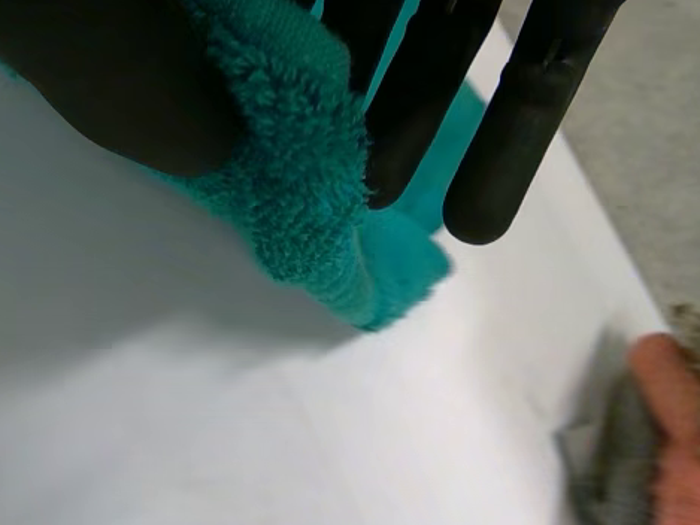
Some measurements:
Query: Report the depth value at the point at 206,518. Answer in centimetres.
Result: 15.9 centimetres
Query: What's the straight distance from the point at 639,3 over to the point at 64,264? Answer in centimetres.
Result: 61.1 centimetres
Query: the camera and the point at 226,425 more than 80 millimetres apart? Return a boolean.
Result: true
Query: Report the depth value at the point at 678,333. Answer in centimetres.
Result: 38.5 centimetres
